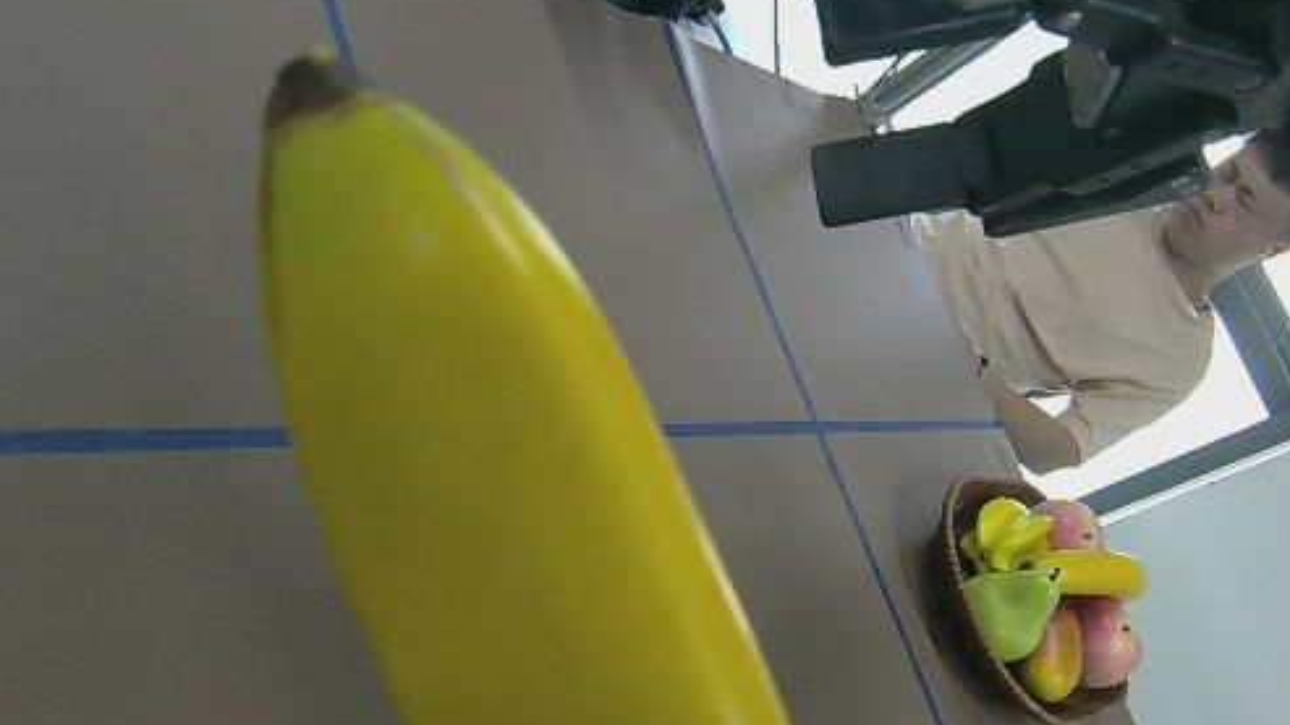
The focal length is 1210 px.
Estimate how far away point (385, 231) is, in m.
0.12
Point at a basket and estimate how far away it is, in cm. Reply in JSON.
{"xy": [969, 493], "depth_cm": 108.5}
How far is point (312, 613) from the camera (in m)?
0.56
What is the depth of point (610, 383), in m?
0.12
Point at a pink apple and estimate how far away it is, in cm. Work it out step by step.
Location: (1105, 624)
Edges: (1107, 598), (1113, 684)
Size in pixels = sqrt((1113 - 1107)^2 + (684 - 598)^2) = 86 px
Real size ≈ 7.5 cm
Depth = focal length * real size / size in pixels = 1210 * 7.5 / 86 = 105.5 cm
